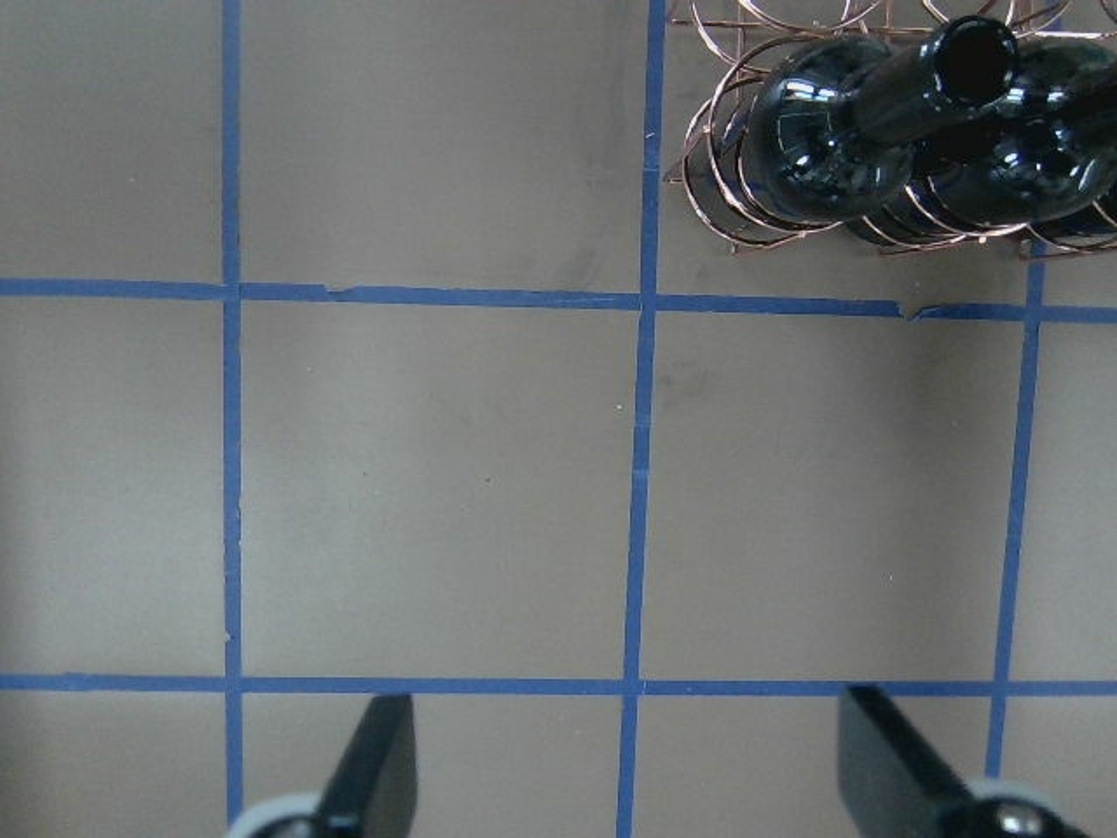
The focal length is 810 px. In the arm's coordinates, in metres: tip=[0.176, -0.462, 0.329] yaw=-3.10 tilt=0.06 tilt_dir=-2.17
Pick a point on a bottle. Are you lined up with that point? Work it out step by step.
Bottle: pixel (1034, 161)
Going straight down, the gripper lands at: (565, 489)
Offset right in the picture ≈ 0.178 m
Offset up in the picture ≈ 0.149 m
Picture right, in the arm's axes = (cos(yaw), sin(yaw)) = (cos(-3.10), sin(-3.10)) = (-0.999, -0.042)
Picture up, in the arm's axes = (-sin(yaw), cos(yaw)) = (0.042, -0.999)
Move = offset right · picture right + offset up · picture up = 0.178 · (-0.999, -0.042) + 0.149 · (0.042, -0.999) = (-0.172, -0.156) m
Goal = tip + move = (0.176, -0.462) + (-0.172, -0.156) = (0.004, -0.618) m
Length of the move = √((-0.172)² + (-0.156)²) = 0.232 m
Lined up (within 0.02 m)? 0.232 ≥ 0.02, so no
